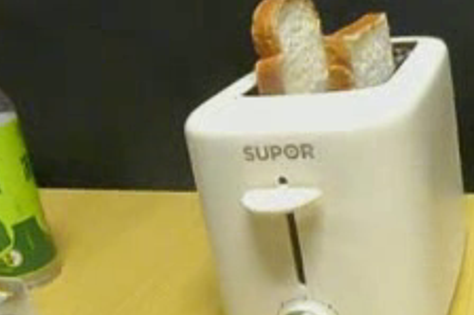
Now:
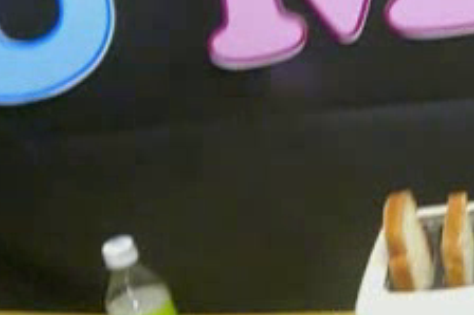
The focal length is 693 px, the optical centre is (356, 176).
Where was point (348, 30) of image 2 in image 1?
out of view
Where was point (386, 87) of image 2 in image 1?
out of view
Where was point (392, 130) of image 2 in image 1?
out of view
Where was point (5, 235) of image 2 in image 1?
out of view
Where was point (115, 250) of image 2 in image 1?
out of view
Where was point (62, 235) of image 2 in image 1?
out of view
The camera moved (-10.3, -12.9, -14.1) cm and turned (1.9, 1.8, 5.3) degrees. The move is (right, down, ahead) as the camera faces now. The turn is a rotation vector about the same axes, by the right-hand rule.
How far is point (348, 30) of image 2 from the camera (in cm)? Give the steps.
Match in image 1: out of view, so can't triangulate
Depth by eye ≈ 74.6 cm
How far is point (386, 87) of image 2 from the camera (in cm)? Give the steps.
Match in image 1: out of view, so can't triangulate
Depth by eye ≈ 76.9 cm
